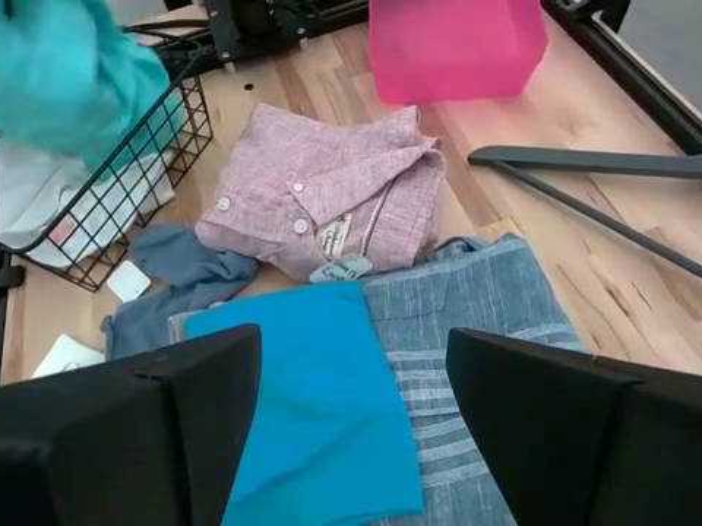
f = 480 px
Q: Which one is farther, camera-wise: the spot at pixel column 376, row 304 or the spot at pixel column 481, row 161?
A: the spot at pixel column 481, row 161
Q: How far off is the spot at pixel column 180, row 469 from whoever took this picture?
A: 2.5in
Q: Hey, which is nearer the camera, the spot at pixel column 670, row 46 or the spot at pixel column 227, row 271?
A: the spot at pixel column 227, row 271
